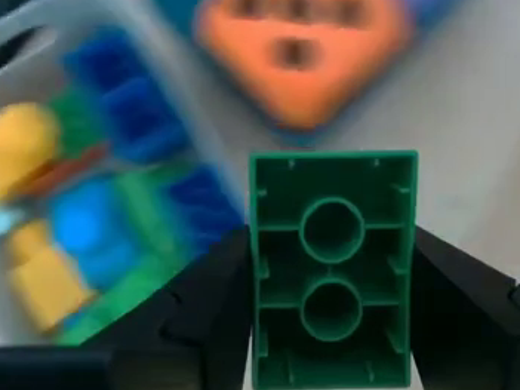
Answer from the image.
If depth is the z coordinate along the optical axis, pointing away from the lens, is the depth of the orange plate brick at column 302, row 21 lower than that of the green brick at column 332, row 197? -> no
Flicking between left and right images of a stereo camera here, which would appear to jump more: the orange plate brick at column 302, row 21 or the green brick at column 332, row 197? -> the green brick
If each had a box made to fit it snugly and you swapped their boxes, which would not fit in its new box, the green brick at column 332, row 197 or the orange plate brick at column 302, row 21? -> the orange plate brick
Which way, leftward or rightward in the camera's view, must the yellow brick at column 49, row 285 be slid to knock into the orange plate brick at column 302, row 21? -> rightward
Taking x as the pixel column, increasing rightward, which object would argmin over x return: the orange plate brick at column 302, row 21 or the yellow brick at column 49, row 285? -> the yellow brick
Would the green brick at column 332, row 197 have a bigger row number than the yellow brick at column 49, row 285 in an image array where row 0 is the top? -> no
